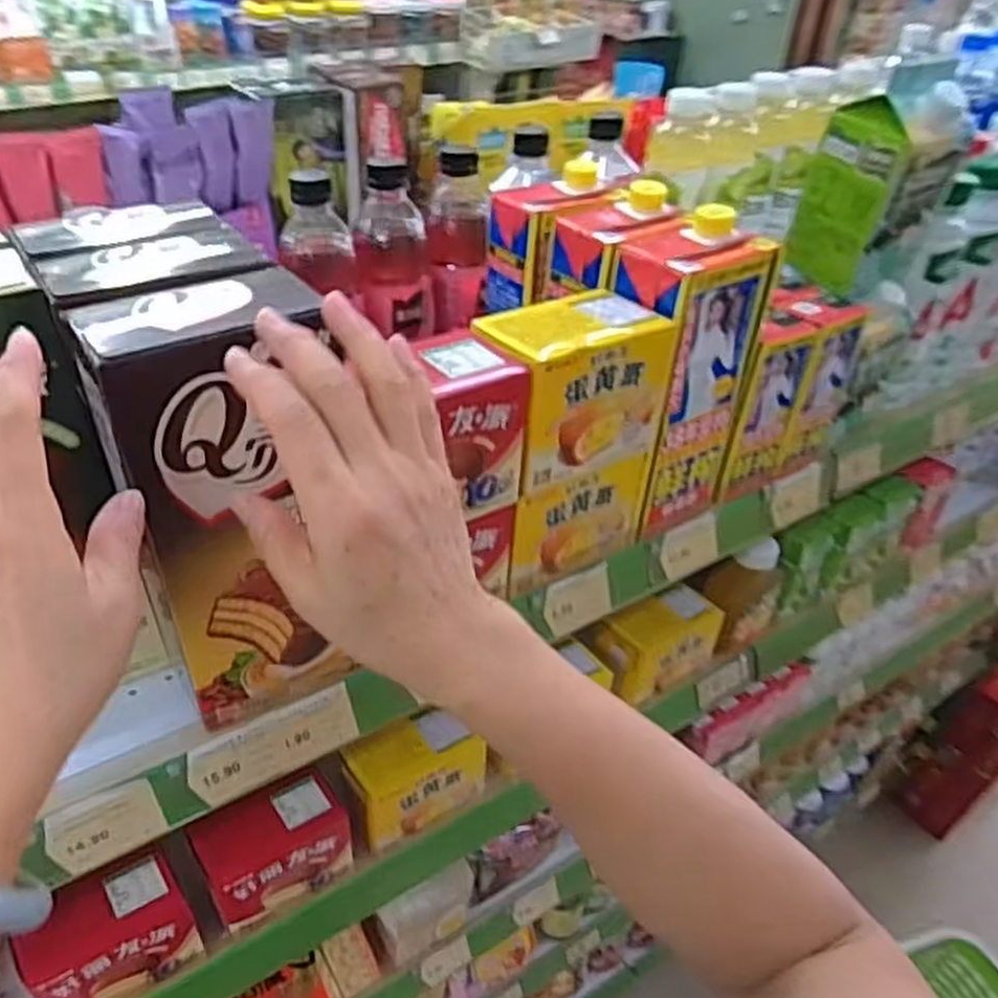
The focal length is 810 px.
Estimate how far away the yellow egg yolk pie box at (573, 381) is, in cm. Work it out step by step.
Opposite edges: (668, 319), (525, 493)
Real span ≈ 14.0 cm
Span in the image = √((668 − 525)² + (493 − 319)²) = 225 px
Distance = focal length × real span ÷ span in the image = 810 × 14.0 ÷ 225 = 50.4 cm
